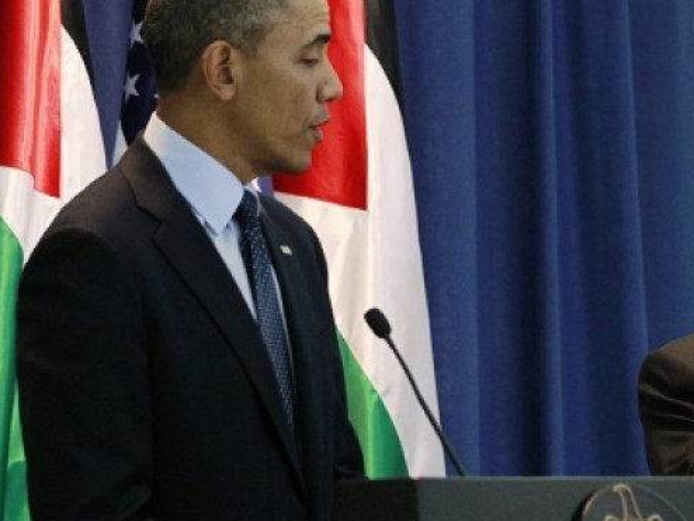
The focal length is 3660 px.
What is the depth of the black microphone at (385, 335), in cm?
453.1
